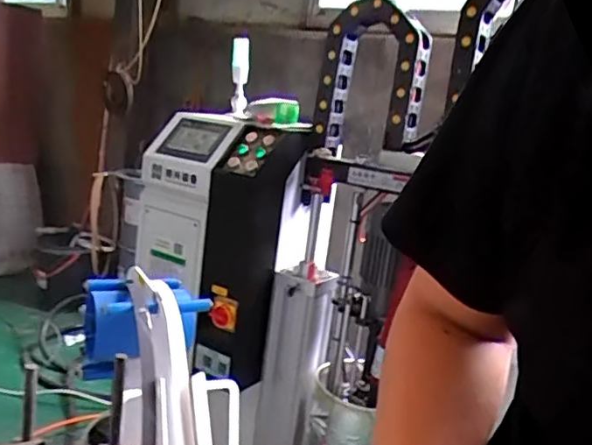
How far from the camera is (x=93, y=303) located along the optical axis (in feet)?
3.664

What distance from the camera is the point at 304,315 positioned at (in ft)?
5.405

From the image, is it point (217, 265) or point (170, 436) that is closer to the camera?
point (170, 436)

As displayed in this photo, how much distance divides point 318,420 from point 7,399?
1.430m

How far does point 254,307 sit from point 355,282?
306 millimetres

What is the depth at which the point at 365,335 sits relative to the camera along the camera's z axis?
5.060ft

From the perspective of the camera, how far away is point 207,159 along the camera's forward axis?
1.655 m

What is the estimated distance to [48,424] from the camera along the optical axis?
211.5cm

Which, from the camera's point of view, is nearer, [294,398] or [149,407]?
[149,407]

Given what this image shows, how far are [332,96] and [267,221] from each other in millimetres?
391

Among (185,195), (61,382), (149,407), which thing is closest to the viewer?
(149,407)

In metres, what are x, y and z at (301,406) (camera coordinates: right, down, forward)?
(0.015, 0.528, 1.707)

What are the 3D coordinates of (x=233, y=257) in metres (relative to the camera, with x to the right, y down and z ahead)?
(-0.172, 0.096, 1.643)

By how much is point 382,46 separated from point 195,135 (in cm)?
122.6

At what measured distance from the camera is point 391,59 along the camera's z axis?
8.917 feet

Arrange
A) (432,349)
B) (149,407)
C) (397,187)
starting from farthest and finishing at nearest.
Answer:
(397,187), (149,407), (432,349)

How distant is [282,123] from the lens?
1725 mm

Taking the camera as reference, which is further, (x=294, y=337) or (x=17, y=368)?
(x=17, y=368)

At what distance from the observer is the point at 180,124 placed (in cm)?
178.0

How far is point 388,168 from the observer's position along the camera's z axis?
4.949 feet

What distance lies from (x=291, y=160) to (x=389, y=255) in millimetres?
392

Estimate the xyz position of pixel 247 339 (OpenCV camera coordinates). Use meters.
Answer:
(-0.135, 0.327, 1.665)

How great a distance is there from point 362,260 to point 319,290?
0.148 metres
